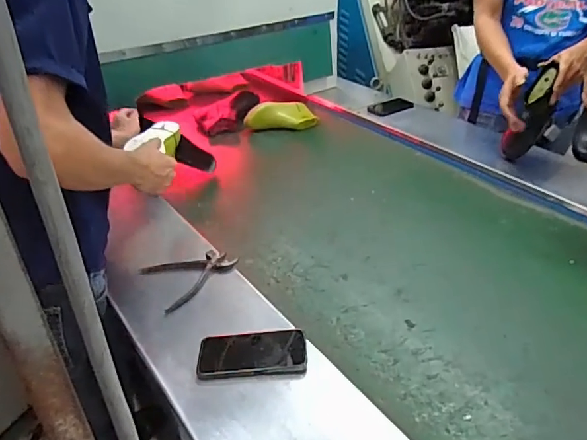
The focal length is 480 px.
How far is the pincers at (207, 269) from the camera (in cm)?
94.9
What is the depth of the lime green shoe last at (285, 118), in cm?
160.8
